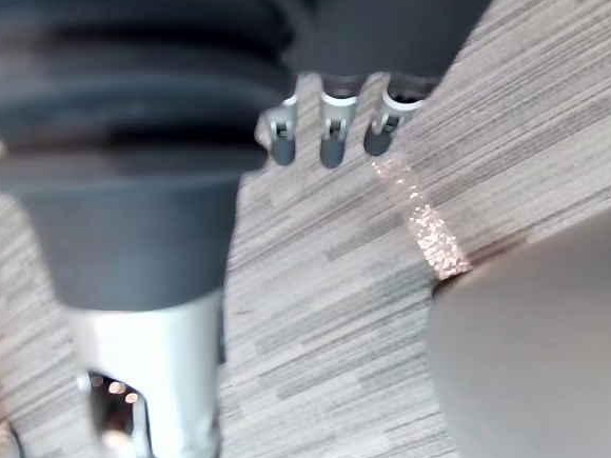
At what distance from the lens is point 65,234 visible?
3.22 inches

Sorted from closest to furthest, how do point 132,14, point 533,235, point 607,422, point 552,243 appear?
point 132,14, point 607,422, point 552,243, point 533,235

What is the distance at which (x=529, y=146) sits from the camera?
53.7cm

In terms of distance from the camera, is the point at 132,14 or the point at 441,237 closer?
the point at 132,14

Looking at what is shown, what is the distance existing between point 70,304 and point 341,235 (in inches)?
21.15

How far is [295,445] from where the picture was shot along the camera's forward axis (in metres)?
0.59

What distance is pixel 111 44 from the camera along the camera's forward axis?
1.61 inches

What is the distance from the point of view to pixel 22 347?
841 mm

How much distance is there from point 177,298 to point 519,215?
23.02 inches

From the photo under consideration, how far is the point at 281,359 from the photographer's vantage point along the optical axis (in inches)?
24.28

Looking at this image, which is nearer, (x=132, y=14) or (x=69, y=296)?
(x=132, y=14)

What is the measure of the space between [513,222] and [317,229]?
1.090 feet

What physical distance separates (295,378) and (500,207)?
0.48m

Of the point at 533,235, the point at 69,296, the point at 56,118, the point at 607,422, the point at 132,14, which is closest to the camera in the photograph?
the point at 132,14

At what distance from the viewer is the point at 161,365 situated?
10.0 cm

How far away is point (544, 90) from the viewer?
540mm

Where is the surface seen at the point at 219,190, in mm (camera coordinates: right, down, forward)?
(-17, -8, 63)

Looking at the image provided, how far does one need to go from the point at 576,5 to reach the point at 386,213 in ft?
1.52

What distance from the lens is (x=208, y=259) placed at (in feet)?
0.24

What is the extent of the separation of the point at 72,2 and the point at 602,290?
11.05 inches

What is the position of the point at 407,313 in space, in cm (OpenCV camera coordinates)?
(17.9, 14.9, 56.1)

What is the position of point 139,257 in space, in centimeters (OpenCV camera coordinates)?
(-4.6, 0.8, 8.5)

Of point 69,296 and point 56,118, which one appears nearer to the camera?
point 56,118
